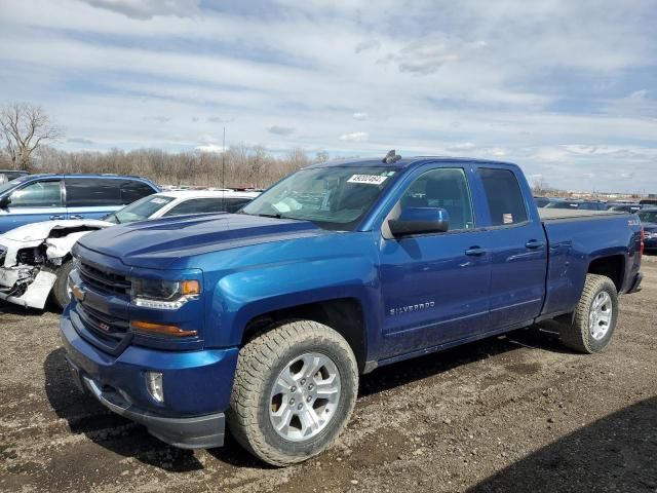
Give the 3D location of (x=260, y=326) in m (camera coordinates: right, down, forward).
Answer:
(-0.42, 0.49, 3.29)

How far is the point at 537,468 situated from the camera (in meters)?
3.36

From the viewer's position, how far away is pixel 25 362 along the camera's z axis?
16.4 feet

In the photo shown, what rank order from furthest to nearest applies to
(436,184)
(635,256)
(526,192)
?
(635,256)
(526,192)
(436,184)

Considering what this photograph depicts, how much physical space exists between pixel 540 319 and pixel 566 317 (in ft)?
2.28

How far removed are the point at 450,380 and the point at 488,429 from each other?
0.96 m

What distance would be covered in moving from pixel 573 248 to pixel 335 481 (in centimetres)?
343

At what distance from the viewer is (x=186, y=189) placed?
928 centimetres

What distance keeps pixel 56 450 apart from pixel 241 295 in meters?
1.71

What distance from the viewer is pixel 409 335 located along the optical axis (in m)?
3.84

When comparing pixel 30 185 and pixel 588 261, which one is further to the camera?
pixel 30 185

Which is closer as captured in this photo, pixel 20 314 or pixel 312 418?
pixel 312 418

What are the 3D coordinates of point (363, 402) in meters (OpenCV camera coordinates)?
(0.29, 1.25, 4.30)

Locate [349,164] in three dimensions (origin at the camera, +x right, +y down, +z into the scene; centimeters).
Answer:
(18, -70, 459)

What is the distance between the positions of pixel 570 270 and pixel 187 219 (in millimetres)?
3658

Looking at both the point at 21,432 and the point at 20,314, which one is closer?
the point at 21,432

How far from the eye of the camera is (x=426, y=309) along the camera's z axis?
3.89 meters

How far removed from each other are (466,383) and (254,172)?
19.5ft

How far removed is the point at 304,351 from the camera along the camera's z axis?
10.5 ft

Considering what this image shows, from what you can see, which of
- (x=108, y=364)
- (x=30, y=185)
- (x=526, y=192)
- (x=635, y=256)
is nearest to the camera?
(x=108, y=364)

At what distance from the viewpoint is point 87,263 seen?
3.34 meters

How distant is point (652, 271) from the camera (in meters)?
13.1

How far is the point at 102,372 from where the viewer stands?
119 inches
